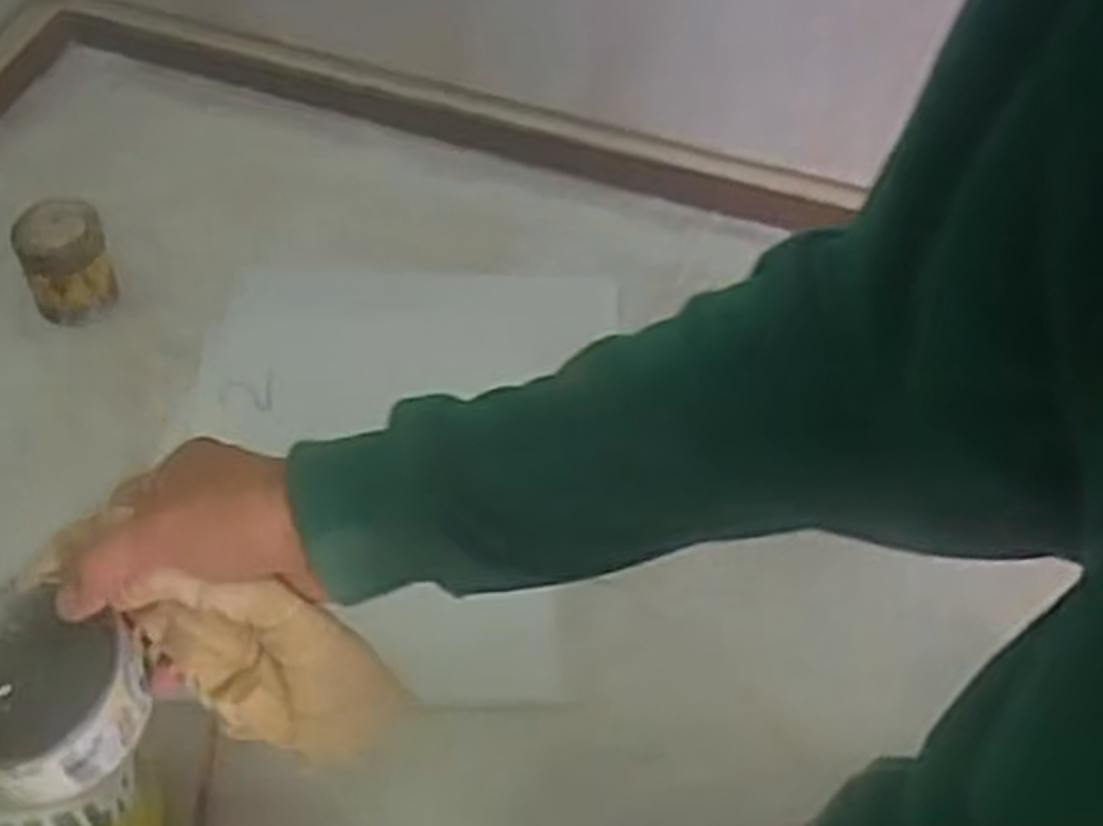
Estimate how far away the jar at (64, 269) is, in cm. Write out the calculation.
Edge pixels: (44, 199), (90, 320)
Physical size ≈ 10.7 cm
Size in the image = √((90 - 44)² + (320 - 199)²) = 129 px
Focal length ≈ 1290 px
Depth = focal length · physical size / size in the image = 1290 · 10.7 / 129 = 107.0 cm
